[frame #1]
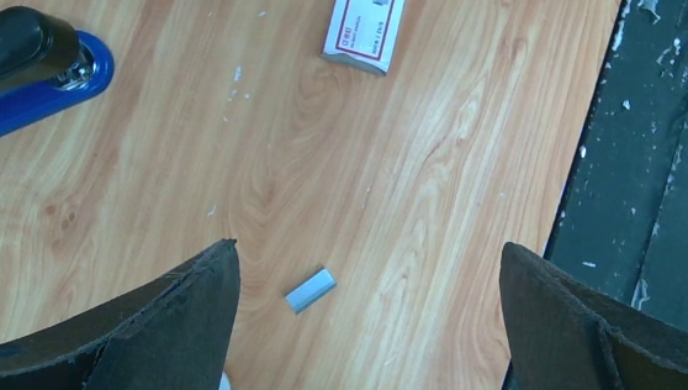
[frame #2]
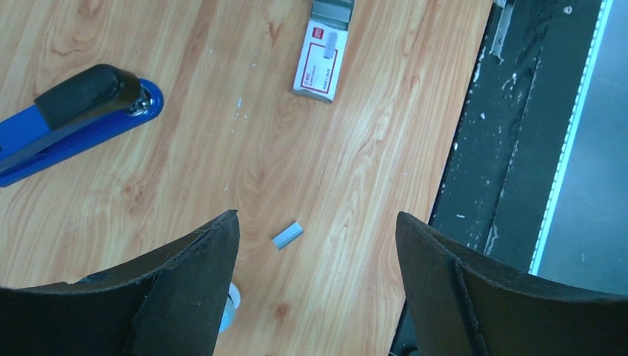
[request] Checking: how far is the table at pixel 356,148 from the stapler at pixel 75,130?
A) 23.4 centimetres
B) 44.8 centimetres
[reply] A
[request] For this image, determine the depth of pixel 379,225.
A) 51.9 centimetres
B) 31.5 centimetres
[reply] B
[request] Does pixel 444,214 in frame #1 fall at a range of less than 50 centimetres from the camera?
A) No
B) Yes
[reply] B
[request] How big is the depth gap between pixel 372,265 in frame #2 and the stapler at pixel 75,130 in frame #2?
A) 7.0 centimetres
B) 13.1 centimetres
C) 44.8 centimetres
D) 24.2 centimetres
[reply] A
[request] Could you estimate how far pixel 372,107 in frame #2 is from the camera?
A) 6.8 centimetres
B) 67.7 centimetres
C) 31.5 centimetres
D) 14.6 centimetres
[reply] C
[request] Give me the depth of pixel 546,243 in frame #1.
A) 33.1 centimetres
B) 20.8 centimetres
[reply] A
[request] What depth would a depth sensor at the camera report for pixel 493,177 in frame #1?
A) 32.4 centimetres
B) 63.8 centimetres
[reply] A
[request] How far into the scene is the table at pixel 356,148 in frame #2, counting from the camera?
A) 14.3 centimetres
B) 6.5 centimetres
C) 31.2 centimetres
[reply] C
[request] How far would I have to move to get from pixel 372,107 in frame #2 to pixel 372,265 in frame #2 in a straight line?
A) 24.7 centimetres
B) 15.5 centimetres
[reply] B
